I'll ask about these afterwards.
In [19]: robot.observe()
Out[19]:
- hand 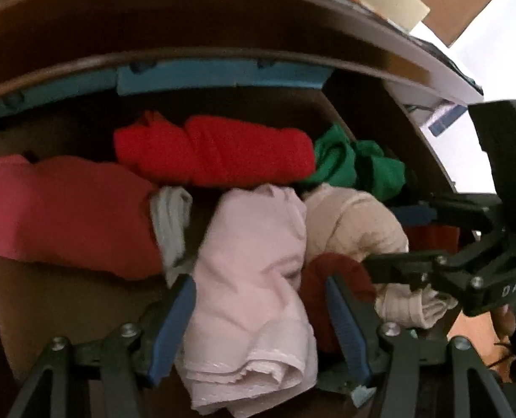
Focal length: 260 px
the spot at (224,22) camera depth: 98mm
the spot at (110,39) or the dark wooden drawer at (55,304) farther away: The dark wooden drawer at (55,304)
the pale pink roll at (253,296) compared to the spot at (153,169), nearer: The pale pink roll at (253,296)
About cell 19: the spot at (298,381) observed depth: 81mm
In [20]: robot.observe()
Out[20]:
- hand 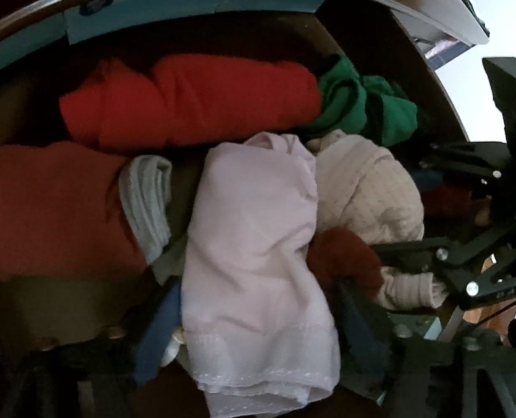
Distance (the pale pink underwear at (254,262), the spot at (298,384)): 46mm
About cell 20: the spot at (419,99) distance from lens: 178mm
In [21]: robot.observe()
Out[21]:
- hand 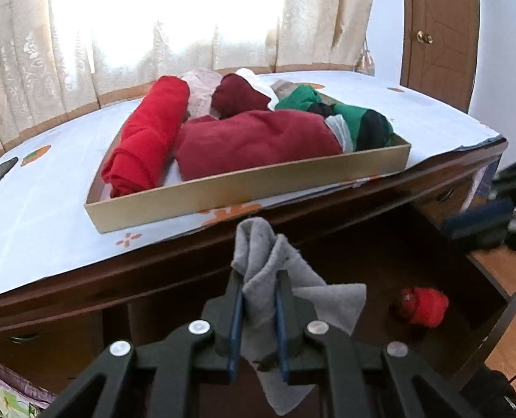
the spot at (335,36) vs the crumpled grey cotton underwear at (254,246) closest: The crumpled grey cotton underwear at (254,246)
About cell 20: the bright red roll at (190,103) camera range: 102mm
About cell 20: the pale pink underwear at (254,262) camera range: 94mm
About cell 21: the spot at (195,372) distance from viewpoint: 60mm
